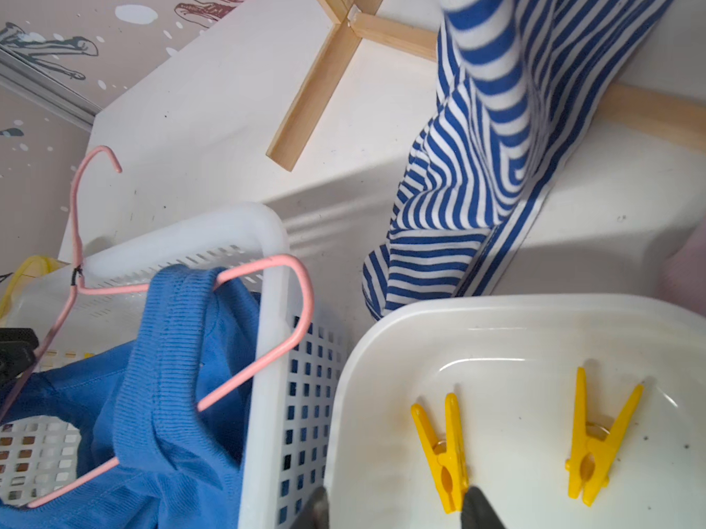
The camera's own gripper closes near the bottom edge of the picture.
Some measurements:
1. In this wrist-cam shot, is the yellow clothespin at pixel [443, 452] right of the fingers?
yes
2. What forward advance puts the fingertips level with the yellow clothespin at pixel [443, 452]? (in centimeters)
7.7
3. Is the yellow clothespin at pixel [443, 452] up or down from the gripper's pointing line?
down
